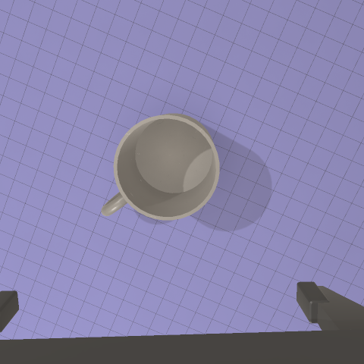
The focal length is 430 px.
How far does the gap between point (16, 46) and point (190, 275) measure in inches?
12.10

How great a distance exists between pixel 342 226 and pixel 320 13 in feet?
0.724

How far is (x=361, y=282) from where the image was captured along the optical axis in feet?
1.535

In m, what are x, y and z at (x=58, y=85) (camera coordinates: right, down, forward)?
(-0.130, -0.101, 0.444)

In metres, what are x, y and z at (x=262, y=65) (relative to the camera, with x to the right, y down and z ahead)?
(0.082, -0.118, 0.433)

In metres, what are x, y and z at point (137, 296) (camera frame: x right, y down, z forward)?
(-0.051, 0.129, 0.482)

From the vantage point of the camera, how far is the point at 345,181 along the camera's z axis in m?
0.449

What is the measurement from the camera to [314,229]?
460mm

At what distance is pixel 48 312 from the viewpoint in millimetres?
489

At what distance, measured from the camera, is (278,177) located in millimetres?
452

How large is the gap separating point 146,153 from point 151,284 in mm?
148

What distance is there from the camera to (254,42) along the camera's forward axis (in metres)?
0.429

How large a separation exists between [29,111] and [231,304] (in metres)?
0.306

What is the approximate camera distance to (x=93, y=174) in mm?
459

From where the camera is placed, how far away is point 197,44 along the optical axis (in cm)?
43.2

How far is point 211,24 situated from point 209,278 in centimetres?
27.0

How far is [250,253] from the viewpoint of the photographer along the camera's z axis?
46.7 cm
